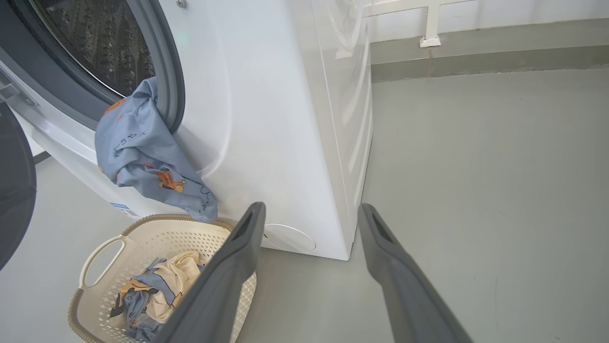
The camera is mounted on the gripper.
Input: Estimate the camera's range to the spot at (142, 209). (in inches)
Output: About 20.6 inches.
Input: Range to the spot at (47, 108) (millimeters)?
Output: Its depth is about 370 millimeters.
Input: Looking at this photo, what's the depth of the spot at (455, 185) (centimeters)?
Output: The camera is 50.3 centimeters from the spot at (455, 185).
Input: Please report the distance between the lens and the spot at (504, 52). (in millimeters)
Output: It's 683 millimeters away.
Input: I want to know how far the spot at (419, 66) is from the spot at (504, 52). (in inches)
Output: Around 9.4 inches, point to point.
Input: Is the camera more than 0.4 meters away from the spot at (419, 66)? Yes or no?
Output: yes
